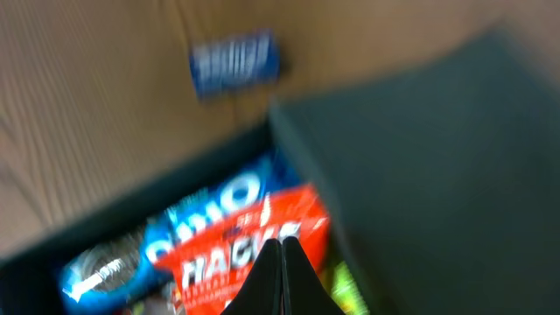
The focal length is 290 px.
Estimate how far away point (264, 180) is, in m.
0.196
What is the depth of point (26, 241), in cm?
23.8
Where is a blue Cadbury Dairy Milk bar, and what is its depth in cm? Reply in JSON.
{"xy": [234, 62], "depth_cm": 24.2}
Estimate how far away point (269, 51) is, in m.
0.244
